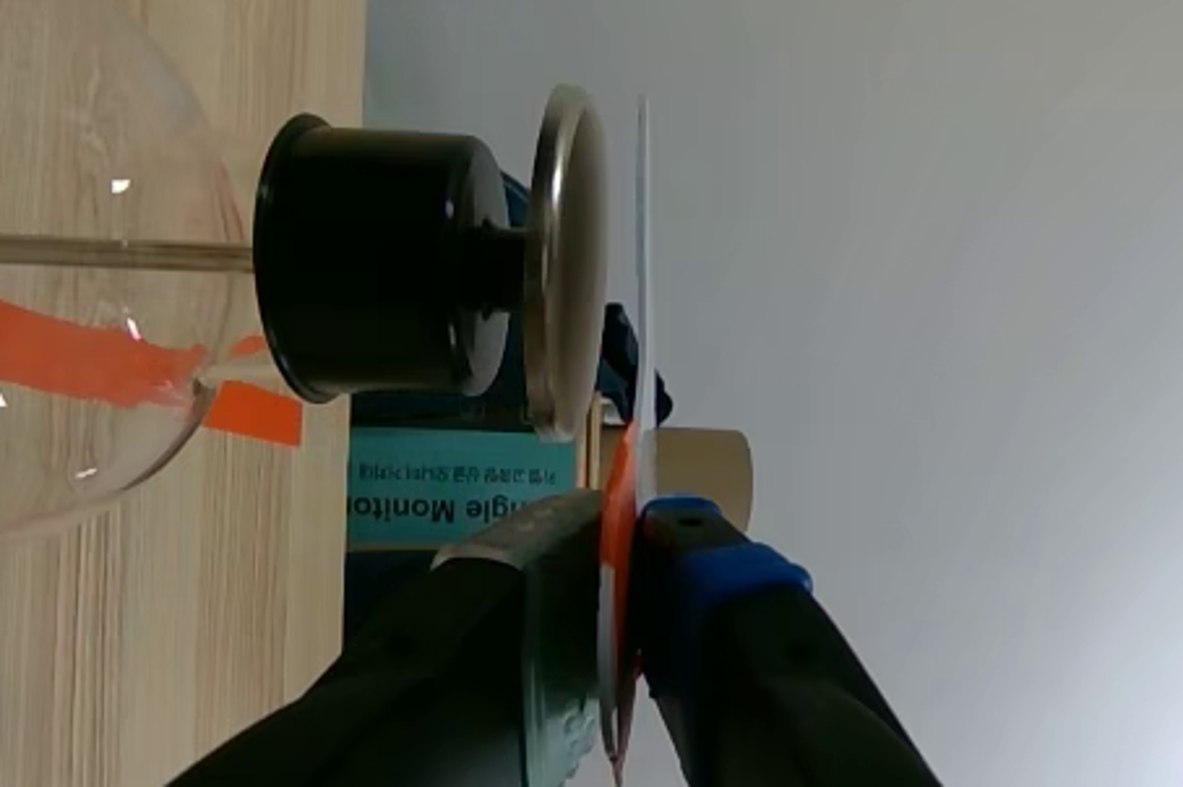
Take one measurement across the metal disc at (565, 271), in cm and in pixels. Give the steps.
True span ≈ 4.5 cm
Edges: (561, 439), (571, 87)
Span in pixels = sqrt((571 - 561)^2 + (439 - 87)^2) = 352 px
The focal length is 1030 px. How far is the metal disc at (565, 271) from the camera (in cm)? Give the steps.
Distance from the camera = focal length * true span / span in pixels = 1030 * 4.5 / 352 = 13.2 cm
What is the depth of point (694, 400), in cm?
110.9
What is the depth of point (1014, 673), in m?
1.434
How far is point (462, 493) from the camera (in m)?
0.581
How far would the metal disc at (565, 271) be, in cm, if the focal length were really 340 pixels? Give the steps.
Distance from the camera = focal length * true span / span in pixels = 340 * 4.5 / 352 = 4.3 cm
